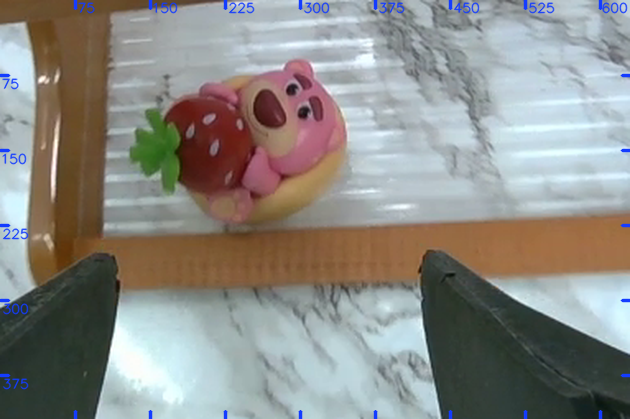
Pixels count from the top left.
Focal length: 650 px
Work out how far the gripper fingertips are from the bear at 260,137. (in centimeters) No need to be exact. roughly 7 cm
